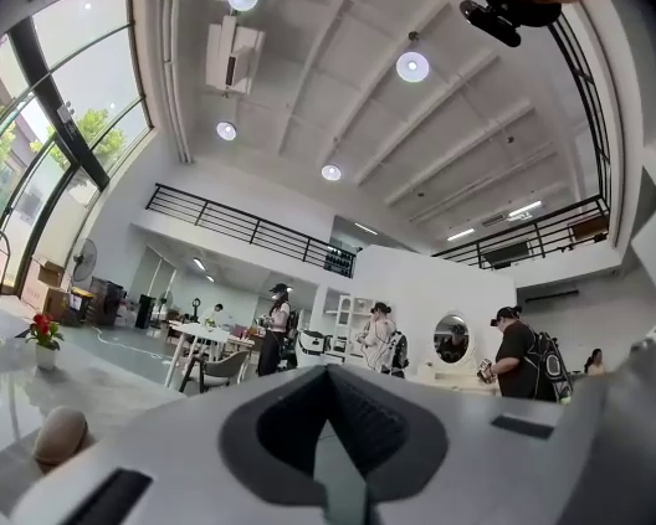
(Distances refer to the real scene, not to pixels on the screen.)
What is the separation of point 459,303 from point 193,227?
5399 mm

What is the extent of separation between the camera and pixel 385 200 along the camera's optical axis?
21.069 ft

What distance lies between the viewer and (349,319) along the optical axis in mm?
3453

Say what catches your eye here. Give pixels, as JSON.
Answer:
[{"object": "case", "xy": [60, 433]}]

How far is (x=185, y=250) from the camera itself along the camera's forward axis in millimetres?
4903

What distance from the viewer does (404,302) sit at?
328.1 centimetres

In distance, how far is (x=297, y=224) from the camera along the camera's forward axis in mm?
5137

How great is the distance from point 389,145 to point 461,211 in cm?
369.9

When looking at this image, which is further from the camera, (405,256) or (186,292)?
(186,292)

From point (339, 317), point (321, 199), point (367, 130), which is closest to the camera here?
point (339, 317)

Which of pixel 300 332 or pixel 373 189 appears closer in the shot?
pixel 300 332

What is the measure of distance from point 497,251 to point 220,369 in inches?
211.35

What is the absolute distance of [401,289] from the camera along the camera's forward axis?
345.2cm

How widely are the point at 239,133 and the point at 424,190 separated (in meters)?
5.877

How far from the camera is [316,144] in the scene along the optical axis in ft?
15.880

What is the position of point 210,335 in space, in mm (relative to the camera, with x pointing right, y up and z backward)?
(-1330, -817, -1817)

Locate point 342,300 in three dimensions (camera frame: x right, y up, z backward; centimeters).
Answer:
(28.6, -76.4, -365.8)

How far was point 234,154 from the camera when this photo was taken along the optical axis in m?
4.783
